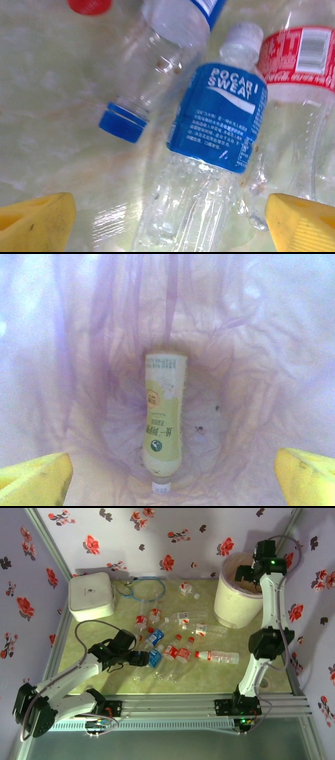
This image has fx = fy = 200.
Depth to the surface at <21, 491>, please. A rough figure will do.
6 centimetres
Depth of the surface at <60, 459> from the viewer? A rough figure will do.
9 centimetres
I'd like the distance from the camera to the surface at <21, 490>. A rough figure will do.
6 centimetres
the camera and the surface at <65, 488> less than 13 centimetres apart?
yes
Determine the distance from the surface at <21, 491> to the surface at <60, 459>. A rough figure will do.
2 centimetres
